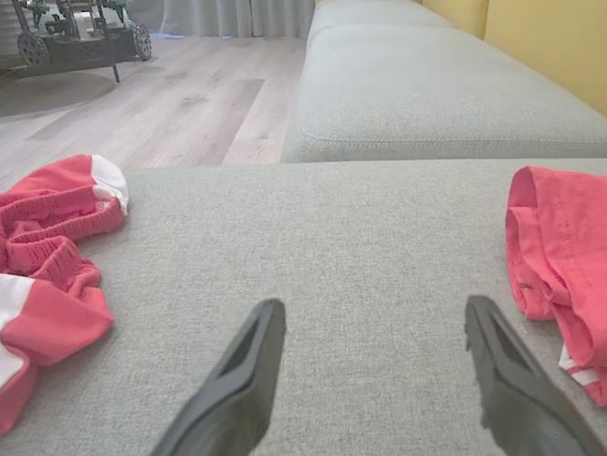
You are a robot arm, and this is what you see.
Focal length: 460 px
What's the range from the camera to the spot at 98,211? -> approx. 39 cm
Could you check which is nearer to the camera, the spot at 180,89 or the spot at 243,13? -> the spot at 180,89
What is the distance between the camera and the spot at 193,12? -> approx. 380 cm
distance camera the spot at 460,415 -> approx. 22 cm
